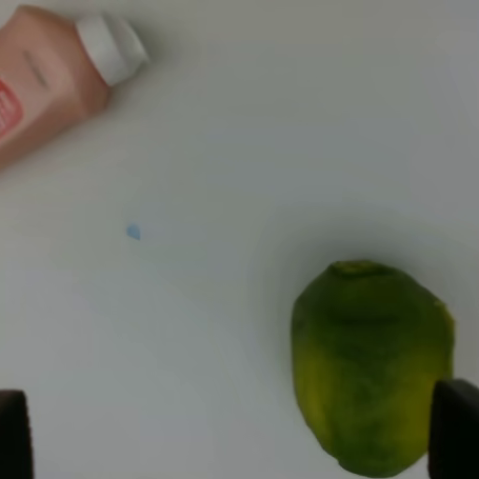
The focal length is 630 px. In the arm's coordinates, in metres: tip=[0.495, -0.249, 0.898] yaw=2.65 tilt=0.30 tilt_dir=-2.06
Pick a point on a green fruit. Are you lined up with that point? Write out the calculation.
Green fruit: pixel (372, 364)
Spot straight below the gripper: (216, 292)
Offset right in the picture ≈ 0.055 m
Offset up in the picture ≈ -0.017 m
Picture right, in the arm's axes = (cos(yaw), sin(yaw)) = (cos(2.65), sin(2.65)) = (-0.882, 0.472)
Picture up, in the arm's axes = (-sin(yaw), cos(yaw)) = (-0.472, -0.882)
Move = offset right × picture right + offset up × picture up = 0.055 × (-0.882, 0.472) + (-0.017) × (-0.472, -0.882) = (-0.040, 0.041) m
New position = tip + move = (0.495, -0.249) + (-0.040, 0.041) = (0.455, -0.208) m
Distance to move = √((-0.040)² + 0.041²) = 0.057 m
Lined up (within 0.02 m)? 0.057 ≥ 0.02, so no
